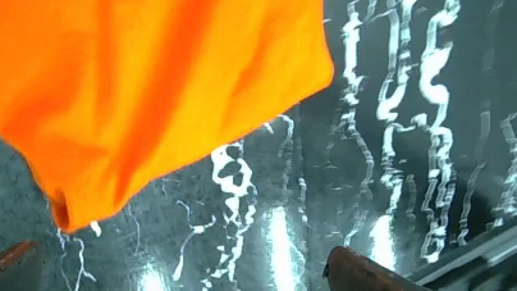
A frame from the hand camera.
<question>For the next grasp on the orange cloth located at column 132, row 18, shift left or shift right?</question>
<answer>left</answer>
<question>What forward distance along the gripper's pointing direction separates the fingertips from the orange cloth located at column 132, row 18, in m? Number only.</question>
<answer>0.123</answer>
